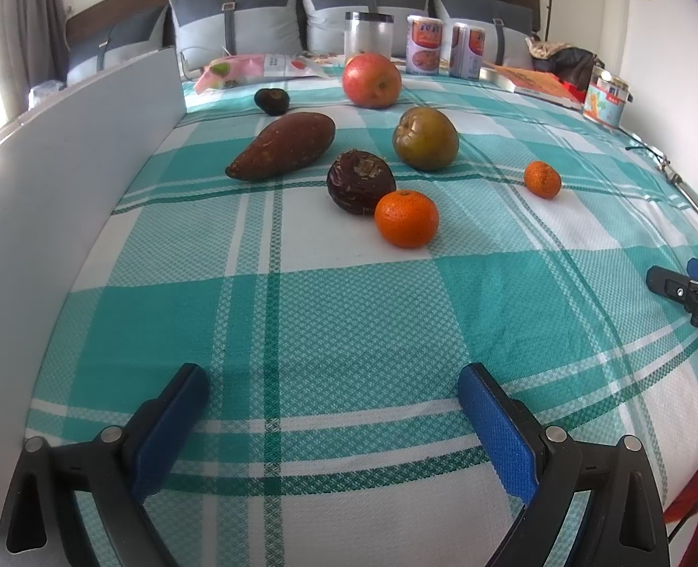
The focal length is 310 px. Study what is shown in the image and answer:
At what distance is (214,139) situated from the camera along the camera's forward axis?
0.846 ft

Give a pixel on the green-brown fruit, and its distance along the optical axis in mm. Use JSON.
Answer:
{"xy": [424, 137], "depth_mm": 193}

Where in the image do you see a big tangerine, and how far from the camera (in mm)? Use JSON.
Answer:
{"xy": [405, 218], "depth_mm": 147}

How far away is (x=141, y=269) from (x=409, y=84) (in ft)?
1.467

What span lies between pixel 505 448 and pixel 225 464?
8.9cm

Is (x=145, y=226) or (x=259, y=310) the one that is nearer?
(x=259, y=310)

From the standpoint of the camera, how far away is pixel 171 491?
0.260 feet

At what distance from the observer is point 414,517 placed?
3.13 inches

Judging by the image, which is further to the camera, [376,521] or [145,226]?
[145,226]

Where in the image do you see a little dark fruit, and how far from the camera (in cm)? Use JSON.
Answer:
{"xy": [273, 101], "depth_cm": 28.8}

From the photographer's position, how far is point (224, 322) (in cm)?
12.8

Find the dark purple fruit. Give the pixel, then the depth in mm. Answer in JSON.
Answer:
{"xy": [359, 181], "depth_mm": 169}

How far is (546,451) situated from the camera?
6.0 cm

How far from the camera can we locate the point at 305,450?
0.095 metres

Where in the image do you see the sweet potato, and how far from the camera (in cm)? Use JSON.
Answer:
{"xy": [283, 145], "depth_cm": 19.3}

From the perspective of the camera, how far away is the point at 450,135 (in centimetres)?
19.5

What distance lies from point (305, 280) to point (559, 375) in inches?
4.86

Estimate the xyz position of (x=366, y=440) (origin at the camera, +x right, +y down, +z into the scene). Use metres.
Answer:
(0.007, 0.053, 0.098)

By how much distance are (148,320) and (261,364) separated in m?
0.062

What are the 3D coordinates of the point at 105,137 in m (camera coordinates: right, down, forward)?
(-0.181, -0.110, 0.165)

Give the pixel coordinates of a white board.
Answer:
(28, 187)

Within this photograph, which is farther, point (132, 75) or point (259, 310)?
point (132, 75)

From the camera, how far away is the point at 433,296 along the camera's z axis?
0.139 metres
